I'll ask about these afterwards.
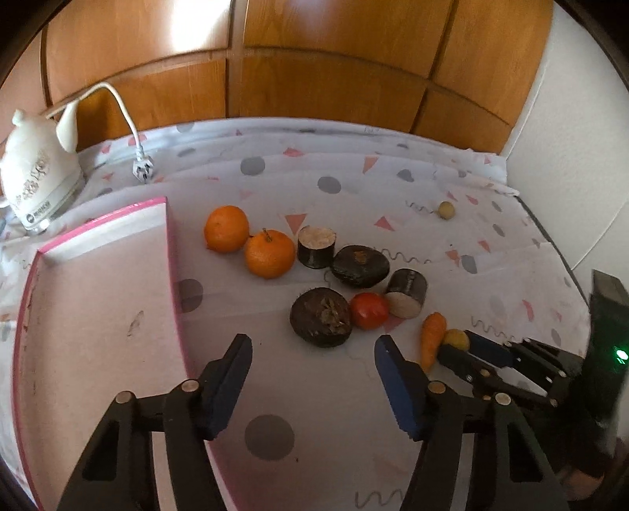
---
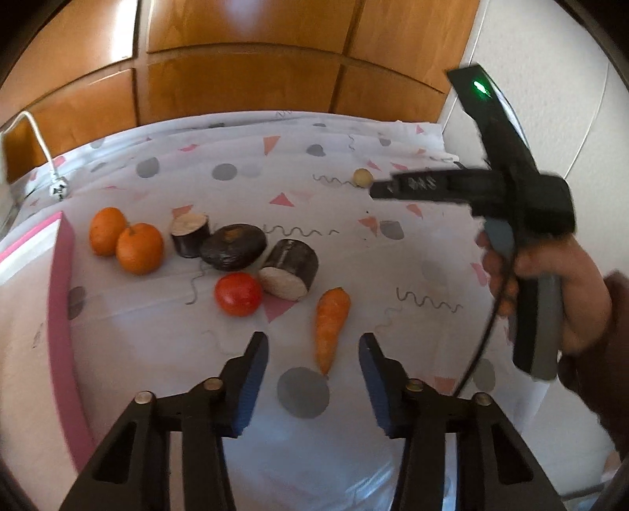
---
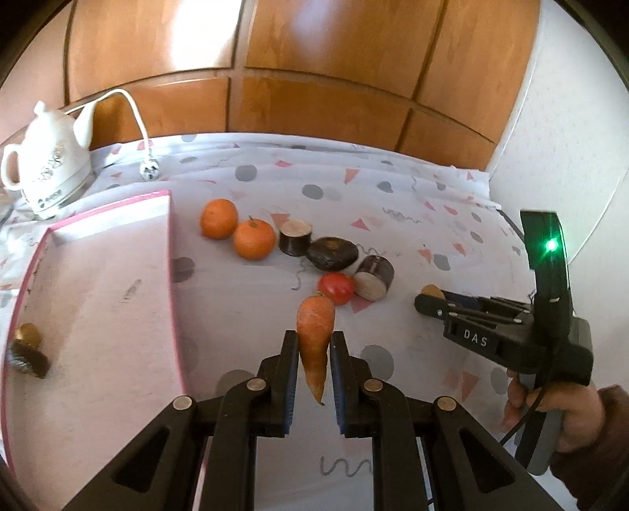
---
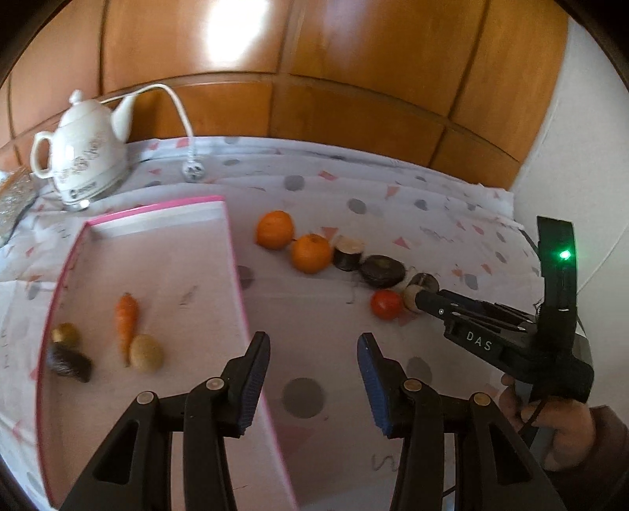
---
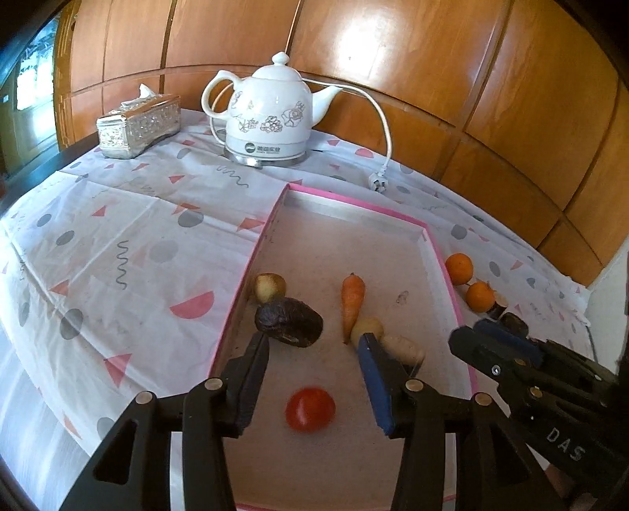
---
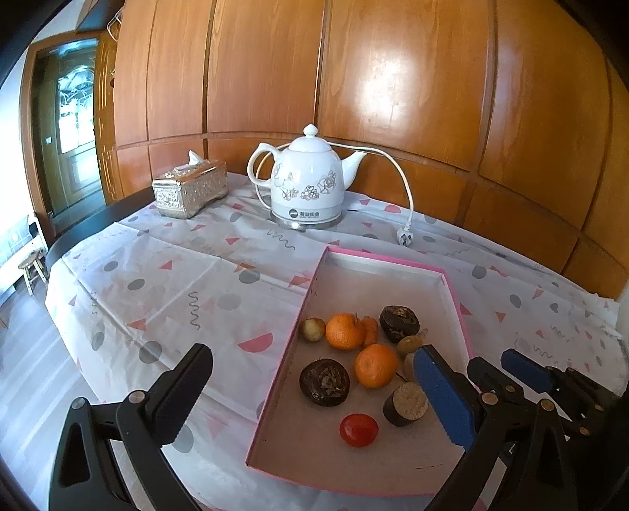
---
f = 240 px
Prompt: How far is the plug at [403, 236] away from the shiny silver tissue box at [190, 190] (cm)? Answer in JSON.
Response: {"result_cm": 46.0}

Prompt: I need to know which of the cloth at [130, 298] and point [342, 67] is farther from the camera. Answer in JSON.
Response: {"result": "point [342, 67]"}

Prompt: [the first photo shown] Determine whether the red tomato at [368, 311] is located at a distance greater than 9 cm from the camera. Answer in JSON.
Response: {"result": true}

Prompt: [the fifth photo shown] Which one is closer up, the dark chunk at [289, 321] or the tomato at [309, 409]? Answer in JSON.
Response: {"result": "tomato"}

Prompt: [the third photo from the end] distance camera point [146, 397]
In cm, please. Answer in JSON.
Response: {"result_cm": 6.2}

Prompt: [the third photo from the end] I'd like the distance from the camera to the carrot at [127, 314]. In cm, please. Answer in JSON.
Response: {"result_cm": 14.8}

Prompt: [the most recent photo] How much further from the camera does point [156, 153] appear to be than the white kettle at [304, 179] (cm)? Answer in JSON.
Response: {"result_cm": 33.8}

